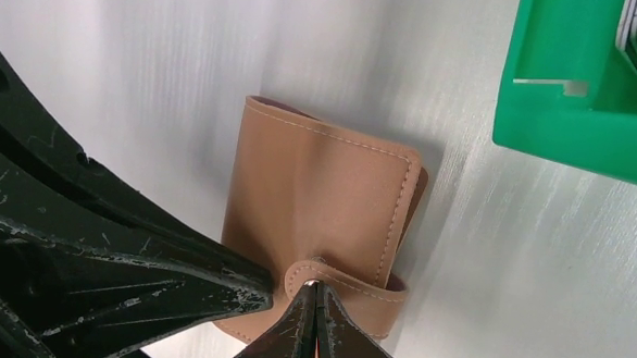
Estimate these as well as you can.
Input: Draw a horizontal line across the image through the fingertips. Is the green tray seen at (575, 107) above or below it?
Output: above
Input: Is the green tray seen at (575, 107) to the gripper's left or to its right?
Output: right
